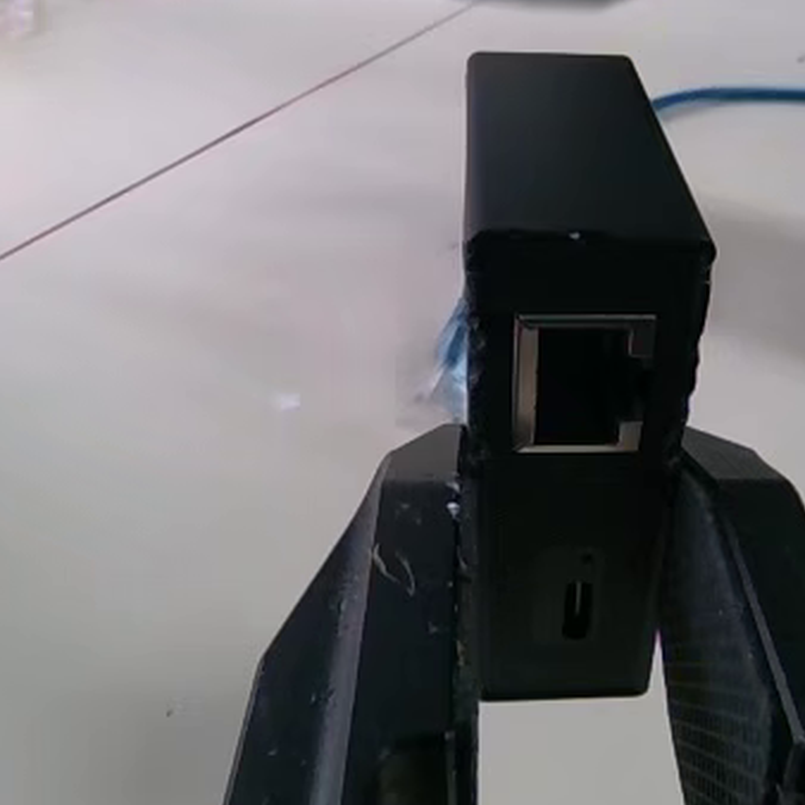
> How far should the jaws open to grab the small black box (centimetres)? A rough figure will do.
It's about 2 centimetres across.
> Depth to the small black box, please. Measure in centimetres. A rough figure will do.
Estimated at 8 centimetres.
